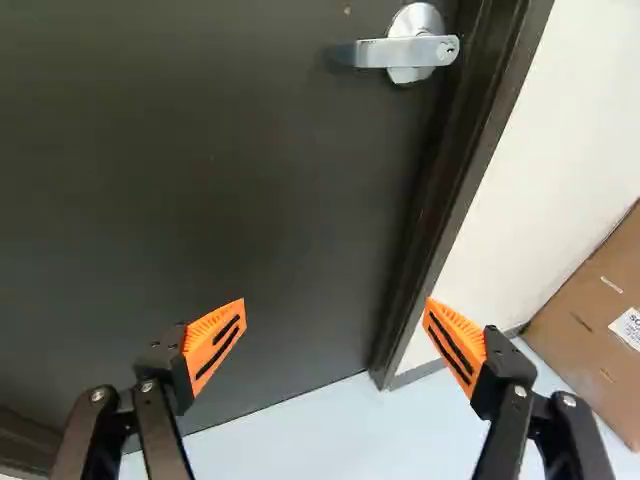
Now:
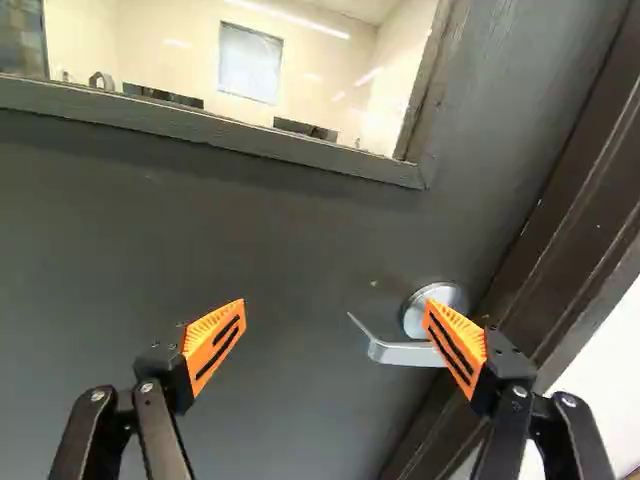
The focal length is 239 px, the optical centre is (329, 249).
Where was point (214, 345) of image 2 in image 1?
on the gripper
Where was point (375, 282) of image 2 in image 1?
[349, 9]
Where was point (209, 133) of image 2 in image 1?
out of view
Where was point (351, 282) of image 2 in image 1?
[325, 10]
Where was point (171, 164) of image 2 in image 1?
out of view
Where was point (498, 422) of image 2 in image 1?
on the gripper
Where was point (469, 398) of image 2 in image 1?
on the gripper
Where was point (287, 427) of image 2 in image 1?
[307, 218]
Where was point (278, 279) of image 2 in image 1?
[250, 14]
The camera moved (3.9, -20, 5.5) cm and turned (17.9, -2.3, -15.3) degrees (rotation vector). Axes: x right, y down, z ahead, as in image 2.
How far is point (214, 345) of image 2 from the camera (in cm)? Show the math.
In image 1: it moves with the camera, so can't triangulate
Depth: about 14.4 cm
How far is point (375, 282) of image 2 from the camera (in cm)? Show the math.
In image 1: (349, 9)
Lens distortion: small
With the camera's turn undone = (349, 9) rotated by (-17.9, 2.3, 15.3) degrees = (395, 136)
Disparity in y = 136 - 282 = -146 px
Pixels from centre = 136 - 249 = -113 px
Depth = (focal length * move down - pixels from centre * move ahead) / disparity = (239 * (-20) - (-113) * 5.5) / (-146) = (-4780 - (-621.5)) / (-146) = -4158.5 / (-146) = 28.5 cm
